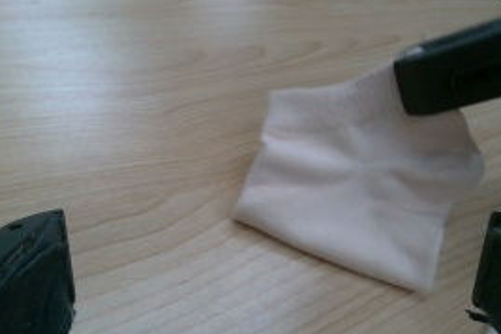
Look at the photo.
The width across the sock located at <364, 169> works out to 8.5 cm.
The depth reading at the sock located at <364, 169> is 16.8 cm.
